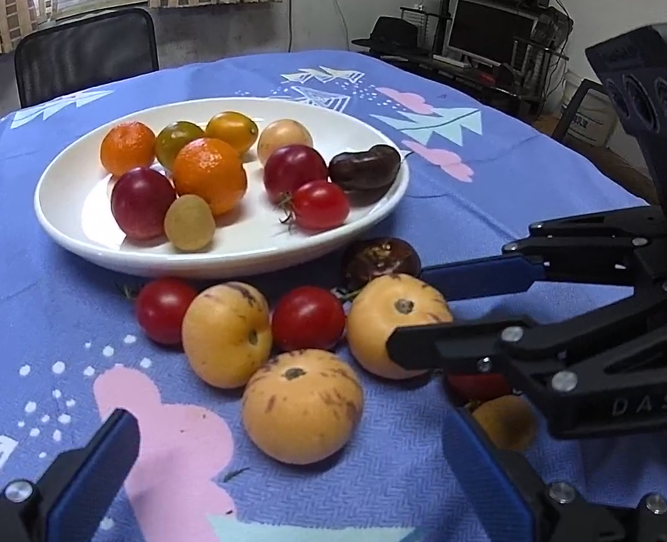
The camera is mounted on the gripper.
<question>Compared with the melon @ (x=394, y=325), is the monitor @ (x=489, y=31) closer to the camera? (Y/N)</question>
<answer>N</answer>
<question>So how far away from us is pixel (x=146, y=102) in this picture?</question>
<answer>16.4 inches</answer>
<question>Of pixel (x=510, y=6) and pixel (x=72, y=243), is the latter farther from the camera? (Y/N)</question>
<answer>N</answer>
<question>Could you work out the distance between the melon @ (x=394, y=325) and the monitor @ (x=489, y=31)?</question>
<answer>71.3 inches</answer>
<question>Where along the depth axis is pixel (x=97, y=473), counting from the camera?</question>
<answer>2.9 inches</answer>
